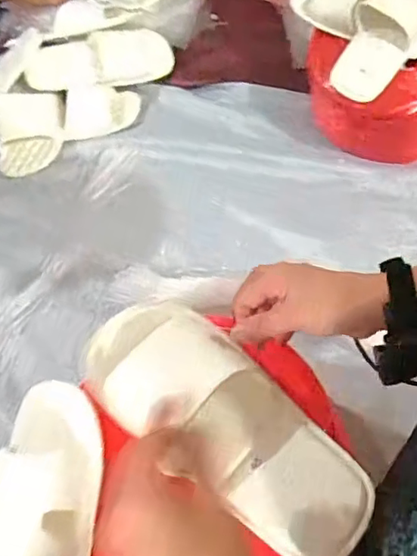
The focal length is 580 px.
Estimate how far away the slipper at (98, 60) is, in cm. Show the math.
Edge pixels: (26, 66), (174, 55)
Physical size across the view ≈ 28.3 cm
Apparent size = sqrt((174 - 26)^2 + (66 - 55)^2) = 148 px
Depth = focal length * physical size / apparent size = 580 * 28.3 / 148 = 110.9 cm
